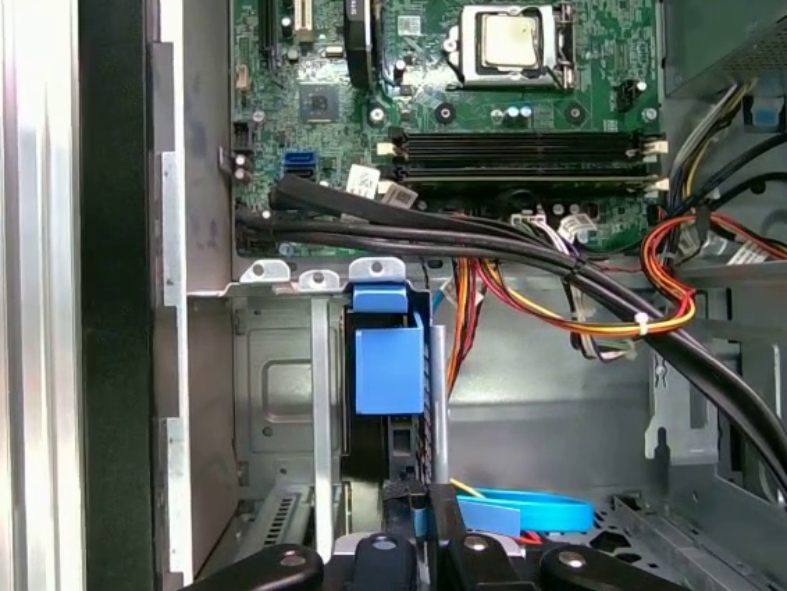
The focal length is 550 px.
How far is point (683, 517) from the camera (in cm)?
30.2
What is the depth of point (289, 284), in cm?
17.3
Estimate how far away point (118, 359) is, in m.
0.15
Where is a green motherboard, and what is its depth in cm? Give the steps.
Location: (295, 102)
Opposite edges: (234, 79), (658, 79)
Size in pixels = 658 - 234 = 424 px
Real size: about 24.3 cm
Depth = focal length * real size / size in pixels = 550 * 24.3 / 424 = 31.5 cm
